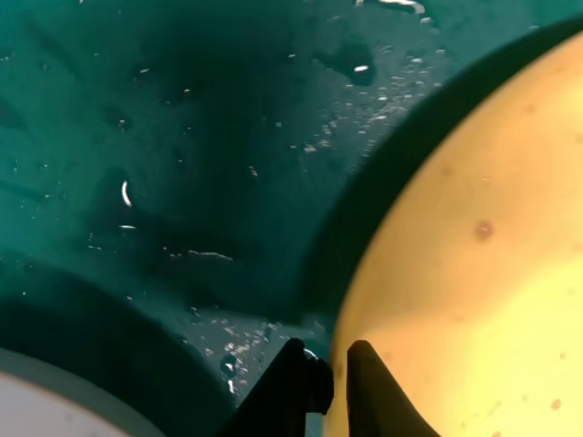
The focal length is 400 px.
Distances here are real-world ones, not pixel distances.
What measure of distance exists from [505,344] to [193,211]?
0.097 metres

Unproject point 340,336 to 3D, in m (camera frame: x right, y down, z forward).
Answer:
(0.014, 0.032, 0.107)

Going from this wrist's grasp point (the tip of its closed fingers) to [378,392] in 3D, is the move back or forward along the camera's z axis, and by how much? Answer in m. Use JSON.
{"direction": "back", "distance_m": 0.029}

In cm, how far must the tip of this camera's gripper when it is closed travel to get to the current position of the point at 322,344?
1.5

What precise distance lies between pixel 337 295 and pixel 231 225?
0.111 feet

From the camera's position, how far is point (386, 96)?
94 mm

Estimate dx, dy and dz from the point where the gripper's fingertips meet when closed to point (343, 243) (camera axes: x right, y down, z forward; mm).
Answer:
(6, -27, 8)

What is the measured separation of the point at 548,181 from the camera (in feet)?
0.327

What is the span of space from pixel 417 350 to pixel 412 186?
4.7cm

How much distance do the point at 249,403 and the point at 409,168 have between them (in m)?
0.068

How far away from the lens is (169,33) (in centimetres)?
8.9

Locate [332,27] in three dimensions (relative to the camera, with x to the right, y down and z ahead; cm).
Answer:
(0.9, -4.4, 9.0)

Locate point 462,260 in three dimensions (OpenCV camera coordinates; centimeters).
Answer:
(4.7, 1.2, 10.4)

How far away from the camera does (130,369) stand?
11.0 cm

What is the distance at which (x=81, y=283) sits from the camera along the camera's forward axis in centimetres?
10.3

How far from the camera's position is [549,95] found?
0.094 meters

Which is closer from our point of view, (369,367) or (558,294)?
(369,367)

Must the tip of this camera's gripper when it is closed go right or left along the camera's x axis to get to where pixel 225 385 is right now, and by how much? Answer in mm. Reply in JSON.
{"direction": "left", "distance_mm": 26}

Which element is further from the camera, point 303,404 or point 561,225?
point 561,225

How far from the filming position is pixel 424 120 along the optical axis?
0.318 feet

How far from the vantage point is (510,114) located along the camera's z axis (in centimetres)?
9.5

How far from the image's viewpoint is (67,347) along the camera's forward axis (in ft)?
0.352

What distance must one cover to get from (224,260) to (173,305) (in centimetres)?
1.8

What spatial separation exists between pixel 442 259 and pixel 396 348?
28 millimetres
